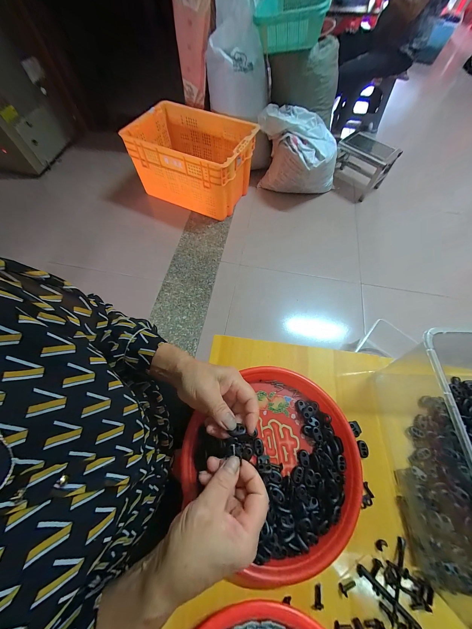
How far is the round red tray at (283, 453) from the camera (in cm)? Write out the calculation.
Opposite edges: (270, 366), (270, 588)
Real size ≈ 31.1 cm
Size in pixels = 588 - 366 = 222 px
Focal length ≈ 210 px
Distance from the camera = focal length · real size / size in pixels = 210 · 31.1 / 222 = 29.4 cm
